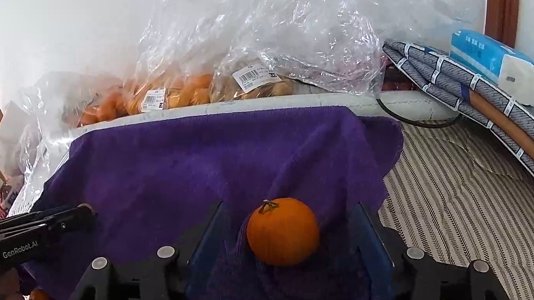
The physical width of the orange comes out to 0.044 meters.
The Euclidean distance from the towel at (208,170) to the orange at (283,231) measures 0.109 meters.
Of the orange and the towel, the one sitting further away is the towel.
